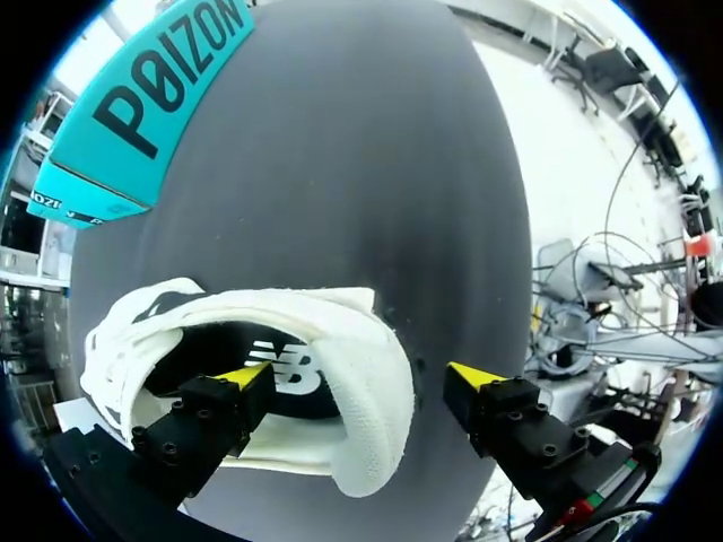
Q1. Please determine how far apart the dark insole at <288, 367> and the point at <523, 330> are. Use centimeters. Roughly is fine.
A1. About 18 cm.

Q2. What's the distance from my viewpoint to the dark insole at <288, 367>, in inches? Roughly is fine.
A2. Looks like 5 in.

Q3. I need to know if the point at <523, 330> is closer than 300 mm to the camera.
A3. yep

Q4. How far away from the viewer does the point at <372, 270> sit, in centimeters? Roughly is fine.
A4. I'd say 17 cm.

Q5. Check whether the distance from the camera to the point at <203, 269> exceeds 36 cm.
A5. nope

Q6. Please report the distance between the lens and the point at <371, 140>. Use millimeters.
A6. It's 178 mm away.

